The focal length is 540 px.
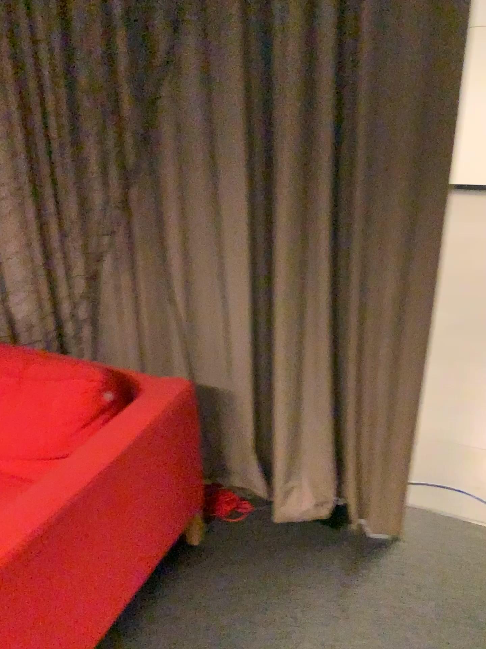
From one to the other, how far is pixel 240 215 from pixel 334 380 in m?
0.65

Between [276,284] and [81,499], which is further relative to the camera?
[276,284]

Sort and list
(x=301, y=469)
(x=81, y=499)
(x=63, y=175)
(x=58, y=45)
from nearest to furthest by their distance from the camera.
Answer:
(x=81, y=499), (x=58, y=45), (x=63, y=175), (x=301, y=469)

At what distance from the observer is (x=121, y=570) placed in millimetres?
1502

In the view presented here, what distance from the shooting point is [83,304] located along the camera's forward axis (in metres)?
1.92

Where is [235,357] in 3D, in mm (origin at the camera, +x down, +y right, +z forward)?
(135, -22, 1819)

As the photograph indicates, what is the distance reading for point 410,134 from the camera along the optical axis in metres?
1.39

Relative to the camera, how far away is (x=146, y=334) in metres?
1.90

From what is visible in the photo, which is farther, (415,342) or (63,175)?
(63,175)

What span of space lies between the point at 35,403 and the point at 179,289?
587 millimetres

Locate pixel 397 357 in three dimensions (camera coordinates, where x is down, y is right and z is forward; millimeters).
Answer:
(122, 474, 1639)

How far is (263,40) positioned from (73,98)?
618 millimetres

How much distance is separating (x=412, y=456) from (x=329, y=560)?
2.26 feet

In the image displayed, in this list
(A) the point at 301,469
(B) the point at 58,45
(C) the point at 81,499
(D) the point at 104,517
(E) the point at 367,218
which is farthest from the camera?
(A) the point at 301,469

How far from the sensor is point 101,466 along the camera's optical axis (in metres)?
1.34

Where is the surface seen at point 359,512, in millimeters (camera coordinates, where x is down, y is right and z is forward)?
(684, 413, 1893)

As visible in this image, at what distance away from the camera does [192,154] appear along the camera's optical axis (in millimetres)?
1648

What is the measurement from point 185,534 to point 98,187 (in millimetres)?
1224

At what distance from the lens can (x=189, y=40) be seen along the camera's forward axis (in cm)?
151

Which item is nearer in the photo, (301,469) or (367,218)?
(367,218)

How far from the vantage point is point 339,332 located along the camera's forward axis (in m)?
1.74

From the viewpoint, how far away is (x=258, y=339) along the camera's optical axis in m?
1.86

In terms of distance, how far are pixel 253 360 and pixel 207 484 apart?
0.57 m
